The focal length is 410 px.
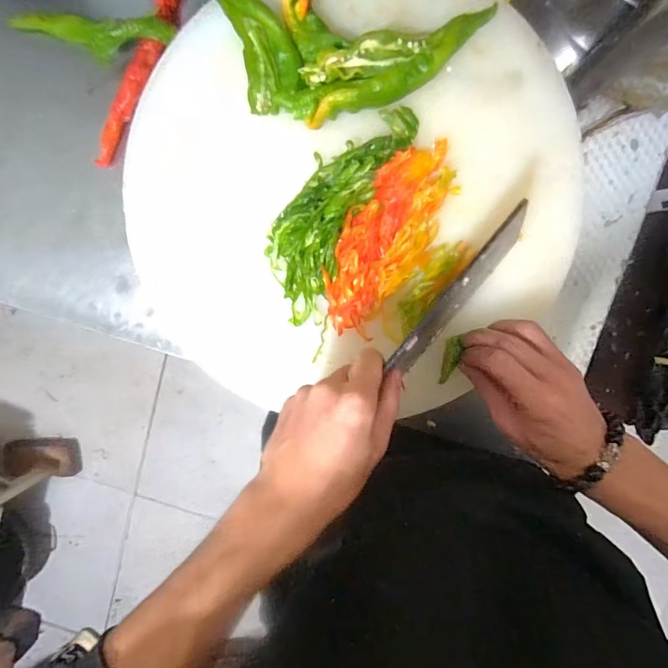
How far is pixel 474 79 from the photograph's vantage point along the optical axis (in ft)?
1.17

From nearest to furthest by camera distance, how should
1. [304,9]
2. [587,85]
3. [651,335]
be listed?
[304,9], [587,85], [651,335]

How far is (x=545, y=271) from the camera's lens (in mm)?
371

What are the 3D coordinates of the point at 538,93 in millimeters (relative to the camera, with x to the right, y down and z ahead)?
(176, -206, 347)

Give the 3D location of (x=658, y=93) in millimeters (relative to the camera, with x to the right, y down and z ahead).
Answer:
(357, -264, 442)

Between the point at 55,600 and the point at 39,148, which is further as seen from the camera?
the point at 55,600

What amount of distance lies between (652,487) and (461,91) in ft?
1.17

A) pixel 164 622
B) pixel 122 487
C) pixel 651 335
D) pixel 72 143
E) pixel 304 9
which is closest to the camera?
pixel 164 622

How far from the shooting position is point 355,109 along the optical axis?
358 millimetres

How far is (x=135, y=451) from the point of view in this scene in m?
1.44

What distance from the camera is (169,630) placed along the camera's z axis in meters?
0.24

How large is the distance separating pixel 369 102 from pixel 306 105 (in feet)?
0.18

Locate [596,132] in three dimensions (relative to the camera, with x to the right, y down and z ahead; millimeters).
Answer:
(296, -227, 455)

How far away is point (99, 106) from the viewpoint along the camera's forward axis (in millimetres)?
500

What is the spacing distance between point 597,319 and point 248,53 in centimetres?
46.7

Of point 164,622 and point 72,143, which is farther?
point 72,143

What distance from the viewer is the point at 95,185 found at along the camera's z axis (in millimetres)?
498

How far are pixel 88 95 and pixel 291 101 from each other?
307 mm

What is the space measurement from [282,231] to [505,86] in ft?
0.76

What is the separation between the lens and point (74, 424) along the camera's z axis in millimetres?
1469

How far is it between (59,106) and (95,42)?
98 millimetres

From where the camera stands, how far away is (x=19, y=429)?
4.743 feet

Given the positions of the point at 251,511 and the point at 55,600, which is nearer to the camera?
the point at 251,511
